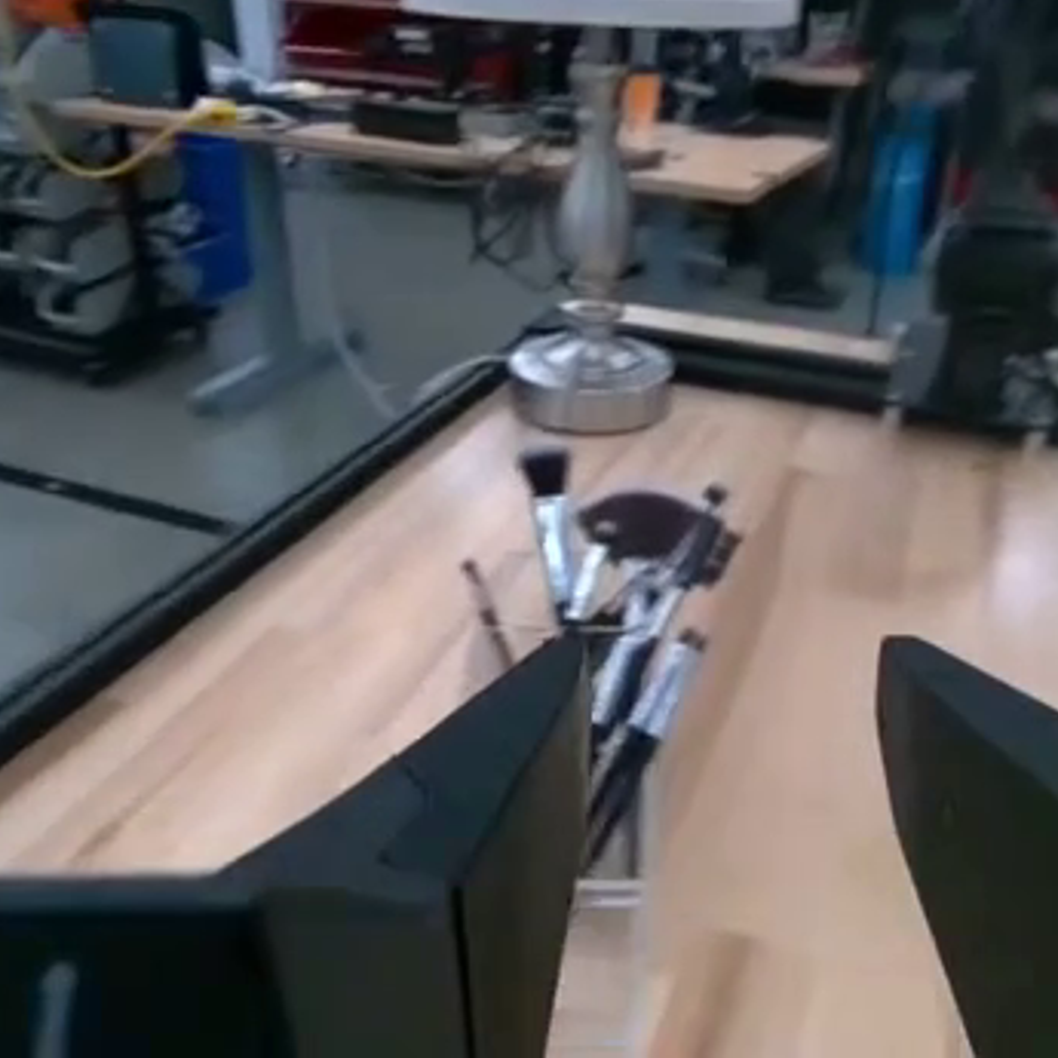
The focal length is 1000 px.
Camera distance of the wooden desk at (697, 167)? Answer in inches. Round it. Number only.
87
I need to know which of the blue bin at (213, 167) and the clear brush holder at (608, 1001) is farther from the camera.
blue bin
